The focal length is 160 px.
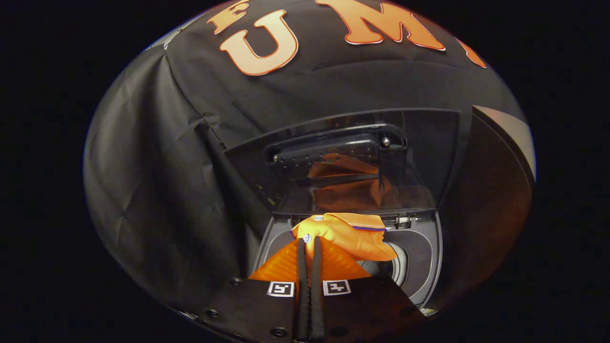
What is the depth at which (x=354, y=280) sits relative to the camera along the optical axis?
6.8 cm

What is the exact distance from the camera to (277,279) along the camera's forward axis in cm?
7.6

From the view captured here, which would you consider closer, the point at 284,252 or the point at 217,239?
the point at 284,252

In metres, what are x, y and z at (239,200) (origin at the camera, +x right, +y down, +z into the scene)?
(-0.389, 0.145, 0.803)

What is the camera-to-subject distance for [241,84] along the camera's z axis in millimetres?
494

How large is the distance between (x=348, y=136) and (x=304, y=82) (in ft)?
1.36

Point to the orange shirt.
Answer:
(348, 233)

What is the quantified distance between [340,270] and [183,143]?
0.75 m

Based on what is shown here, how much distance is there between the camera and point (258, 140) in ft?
0.74

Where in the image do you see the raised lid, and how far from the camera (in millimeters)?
(352, 162), 217 millimeters

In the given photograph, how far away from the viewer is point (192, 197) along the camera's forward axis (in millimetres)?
559

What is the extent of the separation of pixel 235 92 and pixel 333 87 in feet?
1.39

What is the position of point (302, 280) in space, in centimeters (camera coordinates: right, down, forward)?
(-0.5, 7.4, 7.8)

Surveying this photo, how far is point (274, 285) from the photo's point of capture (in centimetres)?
6.5

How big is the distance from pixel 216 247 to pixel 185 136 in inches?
25.34

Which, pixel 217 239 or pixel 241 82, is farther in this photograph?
pixel 217 239

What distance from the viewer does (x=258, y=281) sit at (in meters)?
0.07

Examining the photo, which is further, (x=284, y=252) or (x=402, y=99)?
(x=402, y=99)

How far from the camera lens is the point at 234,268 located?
2.236ft
